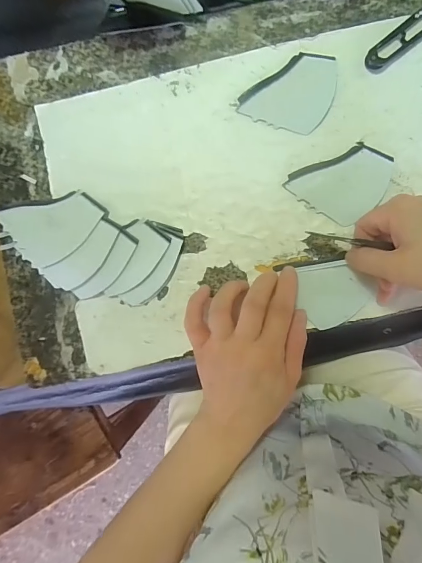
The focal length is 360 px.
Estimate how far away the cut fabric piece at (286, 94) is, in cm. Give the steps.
Edge pixels: (237, 98), (334, 98)
Actual span ≈ 8.7 cm
Span in pixels = 334 - 237 = 97 px
Distance = focal length × actual span / span in pixels = 360 × 8.7 / 97 = 32.3 cm
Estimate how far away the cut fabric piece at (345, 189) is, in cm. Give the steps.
Edge pixels: (303, 167), (372, 209)
Actual span ≈ 7.2 cm
Span in pixels = √((372 - 303)² + (209 - 167)²) = 81 px
Distance = focal length × actual span / span in pixels = 360 × 7.2 / 81 = 32.0 cm
